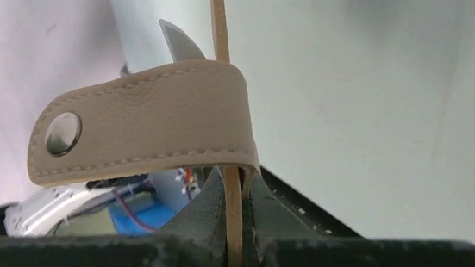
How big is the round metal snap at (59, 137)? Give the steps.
Actual size ~ 1.2 cm
Endpoints: (51, 154), (73, 113)
Size in the image = sqrt((73 - 51)**2 + (154 - 113)**2) = 47 px
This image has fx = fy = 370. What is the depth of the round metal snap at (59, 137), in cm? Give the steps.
Depth = focal length * actual size / size in the image = 370 * 1.2 / 47 = 9.4 cm
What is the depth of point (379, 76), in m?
0.232
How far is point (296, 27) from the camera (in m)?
0.284
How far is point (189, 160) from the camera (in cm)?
9.2
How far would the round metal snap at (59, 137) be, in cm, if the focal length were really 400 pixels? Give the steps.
Depth = focal length * actual size / size in the image = 400 * 1.2 / 47 = 10.2 cm
